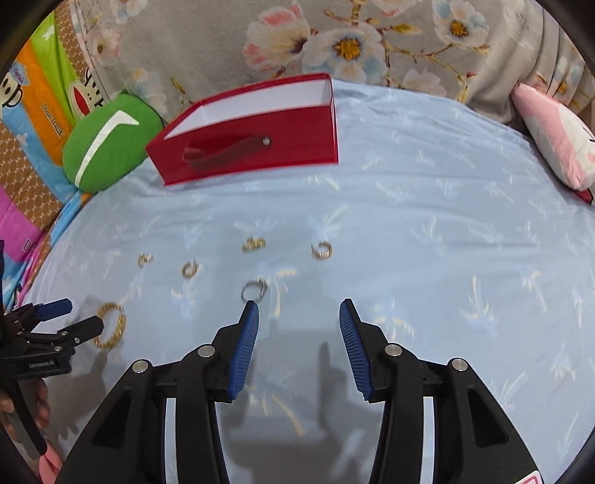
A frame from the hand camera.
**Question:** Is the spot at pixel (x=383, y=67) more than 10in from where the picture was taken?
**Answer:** Yes

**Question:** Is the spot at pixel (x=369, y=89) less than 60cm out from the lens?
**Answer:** Yes

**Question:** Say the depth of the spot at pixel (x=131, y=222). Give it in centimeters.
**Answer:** That's 31.6cm.

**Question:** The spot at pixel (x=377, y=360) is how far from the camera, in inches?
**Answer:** Somewhere near 2.6in.

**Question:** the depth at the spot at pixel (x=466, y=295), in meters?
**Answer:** Close to 0.154m.

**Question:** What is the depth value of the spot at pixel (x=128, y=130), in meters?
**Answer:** Roughly 0.473m from the viewpoint.

